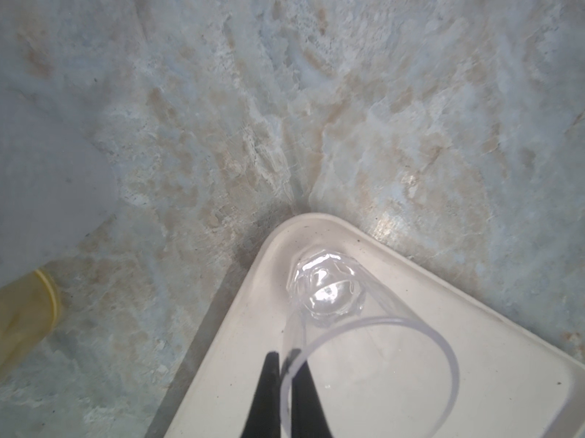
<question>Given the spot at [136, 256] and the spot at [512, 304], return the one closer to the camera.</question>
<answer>spot at [136, 256]</answer>
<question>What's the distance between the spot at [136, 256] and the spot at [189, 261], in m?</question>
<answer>0.029</answer>
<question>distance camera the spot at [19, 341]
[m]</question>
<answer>0.113</answer>
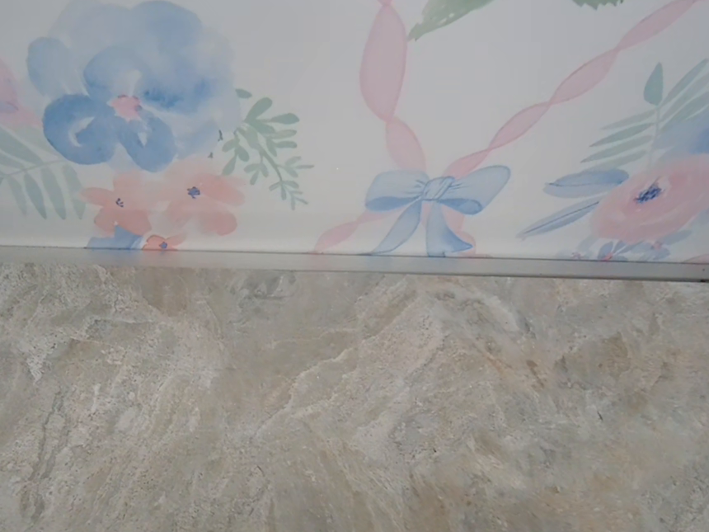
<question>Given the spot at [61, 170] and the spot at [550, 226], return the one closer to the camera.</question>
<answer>spot at [61, 170]</answer>
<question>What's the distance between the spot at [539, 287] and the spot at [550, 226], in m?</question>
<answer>0.065</answer>
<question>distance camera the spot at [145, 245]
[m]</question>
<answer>0.523</answer>
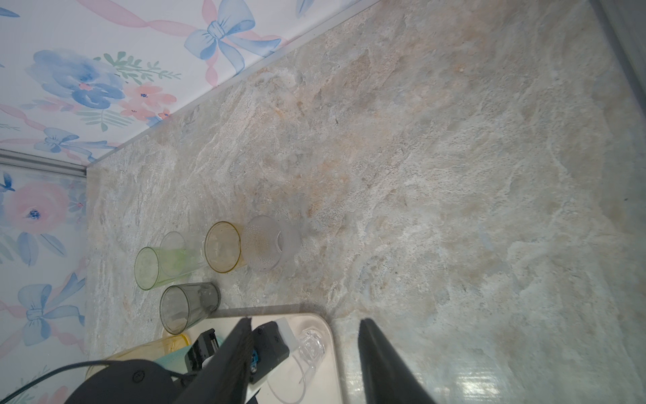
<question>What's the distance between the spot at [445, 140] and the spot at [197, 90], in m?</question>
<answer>0.518</answer>
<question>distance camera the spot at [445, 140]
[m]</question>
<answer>0.311</answer>
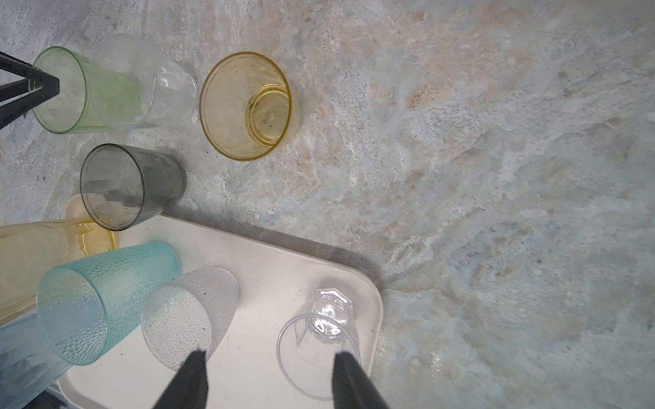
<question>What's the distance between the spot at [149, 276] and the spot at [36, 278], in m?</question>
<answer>0.096</answer>
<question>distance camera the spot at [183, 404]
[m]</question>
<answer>0.069</answer>
